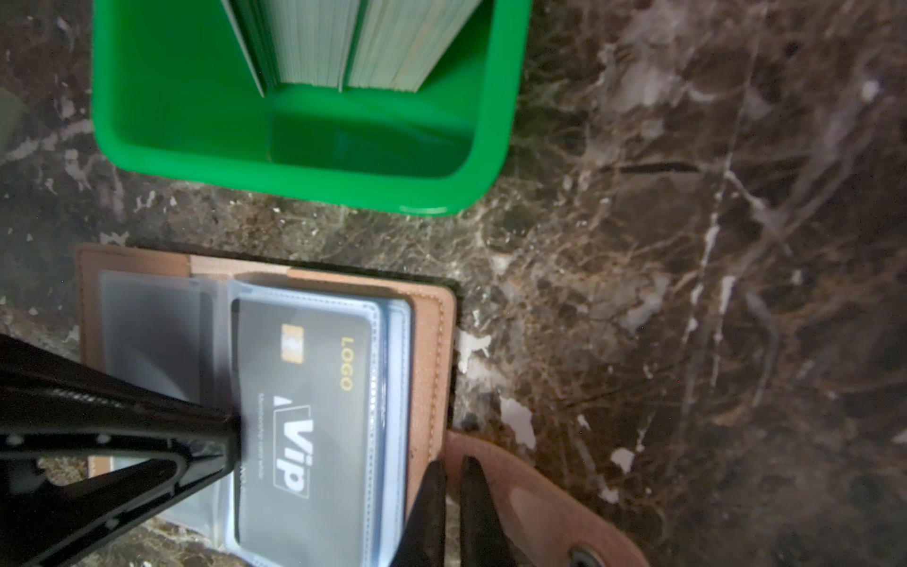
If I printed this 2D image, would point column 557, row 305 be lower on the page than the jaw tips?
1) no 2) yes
1)
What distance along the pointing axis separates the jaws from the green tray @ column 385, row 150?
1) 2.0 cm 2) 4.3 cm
2)
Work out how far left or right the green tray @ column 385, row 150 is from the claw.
left: 1.8 cm
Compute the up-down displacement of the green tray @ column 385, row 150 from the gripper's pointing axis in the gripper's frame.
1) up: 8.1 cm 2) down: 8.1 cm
1)
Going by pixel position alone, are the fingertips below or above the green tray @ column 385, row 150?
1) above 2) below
2)
